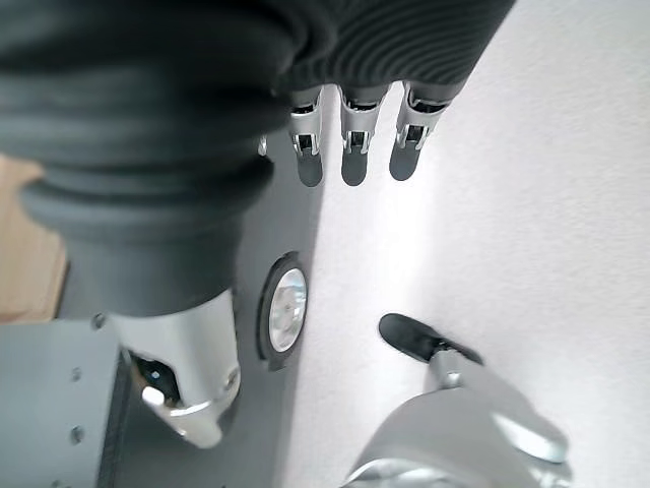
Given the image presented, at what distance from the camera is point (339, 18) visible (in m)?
0.061

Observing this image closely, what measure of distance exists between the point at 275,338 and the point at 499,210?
0.459 meters

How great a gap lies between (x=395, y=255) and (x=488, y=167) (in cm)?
23.4

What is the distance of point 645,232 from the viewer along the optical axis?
51.4cm

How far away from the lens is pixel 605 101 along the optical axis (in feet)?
1.826

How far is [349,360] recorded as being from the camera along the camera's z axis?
619mm

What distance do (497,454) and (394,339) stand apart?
0.381m

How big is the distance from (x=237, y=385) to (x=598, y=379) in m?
0.653

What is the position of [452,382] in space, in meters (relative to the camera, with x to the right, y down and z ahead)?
(0.149, 0.129, 0.336)

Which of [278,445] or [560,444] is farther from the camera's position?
[278,445]

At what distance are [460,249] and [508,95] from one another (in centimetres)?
30.8

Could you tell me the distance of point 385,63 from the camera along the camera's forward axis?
77mm

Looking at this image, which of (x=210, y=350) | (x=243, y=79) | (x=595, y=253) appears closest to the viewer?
(x=243, y=79)

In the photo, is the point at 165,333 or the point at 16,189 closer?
the point at 165,333

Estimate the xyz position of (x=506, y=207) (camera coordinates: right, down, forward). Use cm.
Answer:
(35.4, -9.3, 58.0)

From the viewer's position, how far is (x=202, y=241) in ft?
0.200

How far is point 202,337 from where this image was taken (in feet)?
0.235

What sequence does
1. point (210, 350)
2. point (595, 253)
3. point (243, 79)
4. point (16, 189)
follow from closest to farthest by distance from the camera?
1. point (243, 79)
2. point (210, 350)
3. point (16, 189)
4. point (595, 253)

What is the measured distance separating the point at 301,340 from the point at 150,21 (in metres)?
0.642

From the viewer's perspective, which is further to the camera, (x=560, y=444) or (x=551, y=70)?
(x=551, y=70)

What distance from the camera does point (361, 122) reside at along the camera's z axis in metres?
0.148

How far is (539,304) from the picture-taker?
54.5cm

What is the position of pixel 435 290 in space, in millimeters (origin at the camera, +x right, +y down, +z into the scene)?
(232, 57, 594)
